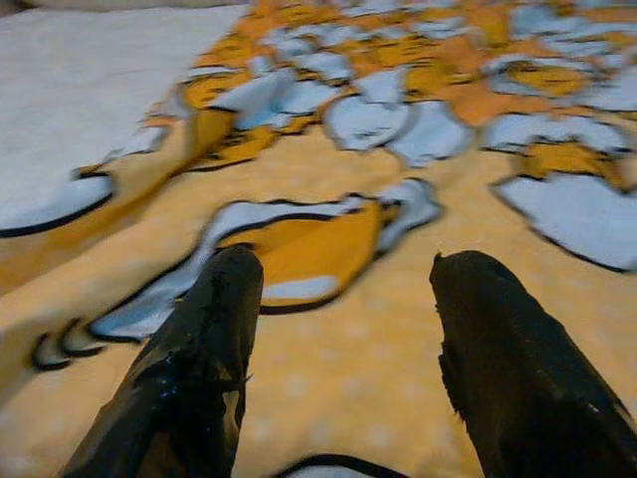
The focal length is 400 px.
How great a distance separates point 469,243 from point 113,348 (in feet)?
0.794

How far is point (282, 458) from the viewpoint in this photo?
0.191 m

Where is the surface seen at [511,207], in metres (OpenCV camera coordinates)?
(0.152, -0.022, 0.318)

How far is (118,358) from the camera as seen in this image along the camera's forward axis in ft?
0.755

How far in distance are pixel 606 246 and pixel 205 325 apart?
311mm

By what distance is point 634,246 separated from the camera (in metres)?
0.283

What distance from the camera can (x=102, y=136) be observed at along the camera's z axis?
477 millimetres

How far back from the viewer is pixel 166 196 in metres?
0.346

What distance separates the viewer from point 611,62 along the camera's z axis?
57.6 centimetres

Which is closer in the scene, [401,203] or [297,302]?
[297,302]

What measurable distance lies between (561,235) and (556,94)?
0.289 m

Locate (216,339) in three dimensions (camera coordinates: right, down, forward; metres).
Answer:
(-0.017, 0.017, 0.066)

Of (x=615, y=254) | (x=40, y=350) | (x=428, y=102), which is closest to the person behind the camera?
(x=40, y=350)

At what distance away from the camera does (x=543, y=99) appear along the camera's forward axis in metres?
0.481

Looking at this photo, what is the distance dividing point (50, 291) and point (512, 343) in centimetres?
25.4

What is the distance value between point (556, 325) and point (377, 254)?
208 mm

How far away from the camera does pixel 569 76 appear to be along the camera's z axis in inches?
21.33

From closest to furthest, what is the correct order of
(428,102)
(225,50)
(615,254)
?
(615,254), (428,102), (225,50)

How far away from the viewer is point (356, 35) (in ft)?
2.365

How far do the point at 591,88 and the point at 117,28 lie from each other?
0.901 meters

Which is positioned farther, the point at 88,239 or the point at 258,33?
the point at 258,33

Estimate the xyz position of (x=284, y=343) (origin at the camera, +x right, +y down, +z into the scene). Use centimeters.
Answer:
(-2.0, 6.2, 22.9)

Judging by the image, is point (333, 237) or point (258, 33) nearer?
point (333, 237)
